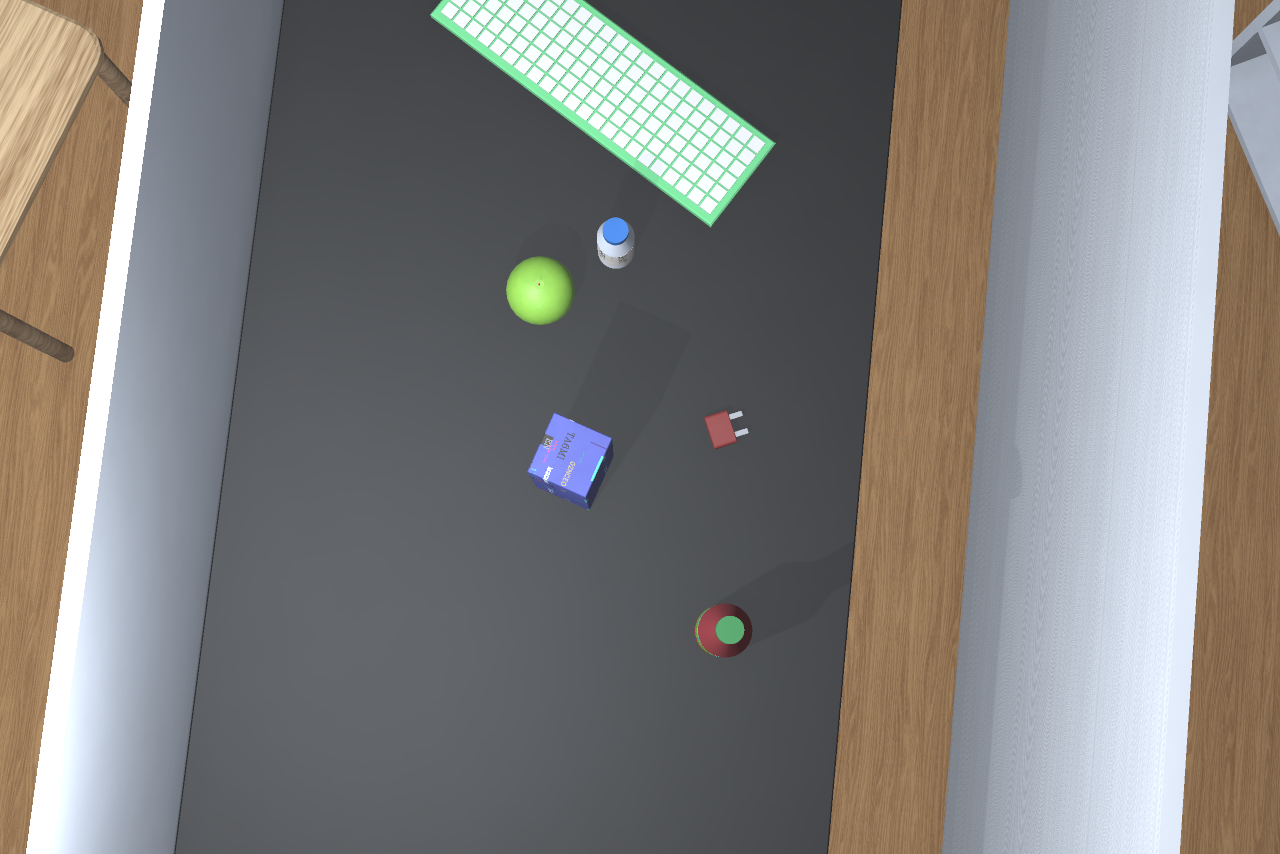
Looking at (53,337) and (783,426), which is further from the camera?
(53,337)

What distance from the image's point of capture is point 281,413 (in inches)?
85.85

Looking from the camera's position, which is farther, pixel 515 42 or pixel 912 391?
pixel 912 391

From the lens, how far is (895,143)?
292.3cm

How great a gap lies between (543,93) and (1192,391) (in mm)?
882

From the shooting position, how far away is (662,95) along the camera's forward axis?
7.259 ft

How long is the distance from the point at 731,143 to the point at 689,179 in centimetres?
6.8

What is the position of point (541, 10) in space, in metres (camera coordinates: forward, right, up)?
(2.224, -0.121, 0.511)

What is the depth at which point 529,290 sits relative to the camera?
6.973ft

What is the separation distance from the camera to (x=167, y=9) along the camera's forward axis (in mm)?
1756

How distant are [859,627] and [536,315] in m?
0.95

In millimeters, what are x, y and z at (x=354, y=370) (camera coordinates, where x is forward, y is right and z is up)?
(2187, -344, 68)

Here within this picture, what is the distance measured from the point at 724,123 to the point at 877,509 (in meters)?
0.86

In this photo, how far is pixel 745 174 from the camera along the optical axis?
2205 millimetres

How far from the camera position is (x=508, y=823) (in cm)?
212.6

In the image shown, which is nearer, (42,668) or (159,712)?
(159,712)

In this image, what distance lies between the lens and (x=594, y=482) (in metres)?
2.01

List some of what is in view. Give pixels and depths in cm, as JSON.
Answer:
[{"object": "keyboard", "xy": [617, 95], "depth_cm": 221.2}, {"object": "plug", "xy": [723, 428], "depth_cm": 216.9}]
